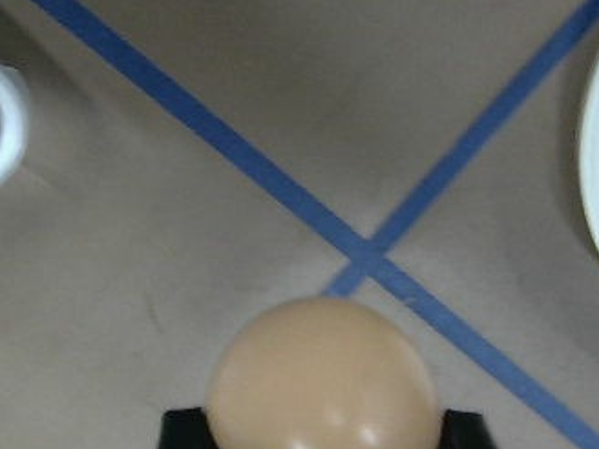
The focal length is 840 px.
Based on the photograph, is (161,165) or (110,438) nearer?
(161,165)

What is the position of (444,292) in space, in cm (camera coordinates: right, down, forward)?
(5.7, 2.7, 34.3)

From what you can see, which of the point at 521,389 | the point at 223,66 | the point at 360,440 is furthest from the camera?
the point at 521,389

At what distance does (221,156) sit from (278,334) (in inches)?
6.88

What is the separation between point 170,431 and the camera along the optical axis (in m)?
0.142

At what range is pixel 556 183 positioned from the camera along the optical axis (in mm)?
337

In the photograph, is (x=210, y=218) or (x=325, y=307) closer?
(x=325, y=307)

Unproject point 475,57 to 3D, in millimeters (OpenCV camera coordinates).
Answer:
(65, -62, 317)

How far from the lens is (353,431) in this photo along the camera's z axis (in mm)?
133

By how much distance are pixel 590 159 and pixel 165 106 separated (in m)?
0.160

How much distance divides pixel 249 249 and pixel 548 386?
14.1cm

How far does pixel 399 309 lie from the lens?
1.118 ft

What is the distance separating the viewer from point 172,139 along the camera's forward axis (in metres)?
0.306

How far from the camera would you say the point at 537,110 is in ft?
1.073

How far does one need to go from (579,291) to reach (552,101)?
0.263 ft

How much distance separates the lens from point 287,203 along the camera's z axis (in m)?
0.320

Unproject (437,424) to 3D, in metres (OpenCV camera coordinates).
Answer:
(0.023, 0.033, 0.145)

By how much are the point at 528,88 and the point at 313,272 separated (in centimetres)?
10.8

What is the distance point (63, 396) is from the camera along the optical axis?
0.327 meters

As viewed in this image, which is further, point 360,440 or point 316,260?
point 316,260

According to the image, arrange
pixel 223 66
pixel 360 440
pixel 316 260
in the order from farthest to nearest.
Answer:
1. pixel 316 260
2. pixel 223 66
3. pixel 360 440

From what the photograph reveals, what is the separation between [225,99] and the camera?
1.000 ft

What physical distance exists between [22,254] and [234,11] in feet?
0.389
